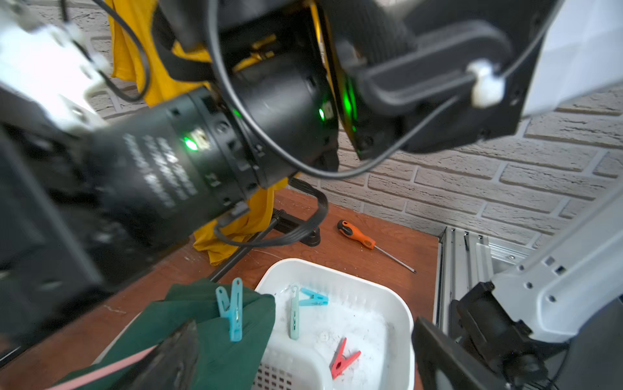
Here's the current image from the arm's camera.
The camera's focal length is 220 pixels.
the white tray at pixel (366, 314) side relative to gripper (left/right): right
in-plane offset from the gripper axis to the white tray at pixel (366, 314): right by 10.8 centimetres, down by 25.9 centimetres
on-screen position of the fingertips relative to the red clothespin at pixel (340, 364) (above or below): above
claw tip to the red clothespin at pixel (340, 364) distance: 30.1 centimetres
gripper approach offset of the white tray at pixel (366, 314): 20.2 centimetres
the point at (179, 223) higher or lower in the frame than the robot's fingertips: higher
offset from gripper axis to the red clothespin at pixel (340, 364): right by 5.2 centimetres, down by 26.7 centimetres
